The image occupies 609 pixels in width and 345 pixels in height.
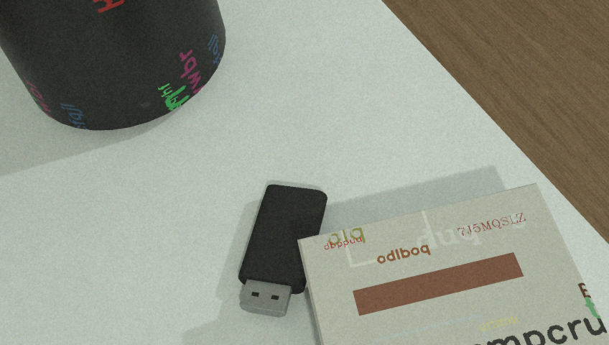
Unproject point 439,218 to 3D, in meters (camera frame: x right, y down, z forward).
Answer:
(0.037, 0.013, 0.209)

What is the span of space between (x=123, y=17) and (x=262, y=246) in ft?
0.274

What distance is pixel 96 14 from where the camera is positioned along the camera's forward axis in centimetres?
23.2

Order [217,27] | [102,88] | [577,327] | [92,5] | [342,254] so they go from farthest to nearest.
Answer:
[217,27]
[102,88]
[92,5]
[342,254]
[577,327]

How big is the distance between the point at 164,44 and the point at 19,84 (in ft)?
0.273

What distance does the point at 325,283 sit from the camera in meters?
0.202

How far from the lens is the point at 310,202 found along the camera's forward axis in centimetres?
24.3

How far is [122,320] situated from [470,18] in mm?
1270

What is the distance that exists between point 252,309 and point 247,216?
3.7 cm

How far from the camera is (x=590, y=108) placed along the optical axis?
49.18 inches

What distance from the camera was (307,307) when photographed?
9.05 inches

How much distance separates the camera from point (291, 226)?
239 millimetres

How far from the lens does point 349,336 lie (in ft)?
0.630

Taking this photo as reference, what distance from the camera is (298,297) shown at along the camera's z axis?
232 millimetres

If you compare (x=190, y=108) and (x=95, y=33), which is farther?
(x=190, y=108)

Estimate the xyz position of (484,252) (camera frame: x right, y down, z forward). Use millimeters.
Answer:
(48, 21, 201)

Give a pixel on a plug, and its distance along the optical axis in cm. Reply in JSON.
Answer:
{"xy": [279, 248], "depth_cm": 23.4}

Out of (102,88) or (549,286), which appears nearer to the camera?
(549,286)
